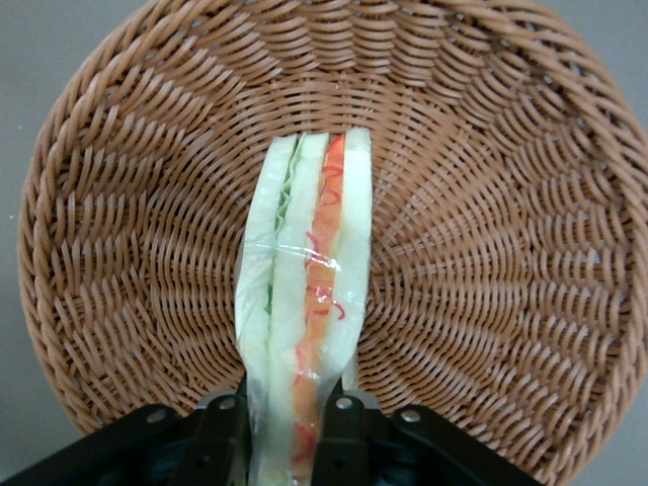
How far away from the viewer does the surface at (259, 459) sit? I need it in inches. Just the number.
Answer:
4.9
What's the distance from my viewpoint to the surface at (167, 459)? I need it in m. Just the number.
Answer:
0.104
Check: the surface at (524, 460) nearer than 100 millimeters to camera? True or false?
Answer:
false
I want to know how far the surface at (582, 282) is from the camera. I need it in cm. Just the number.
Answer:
18.9
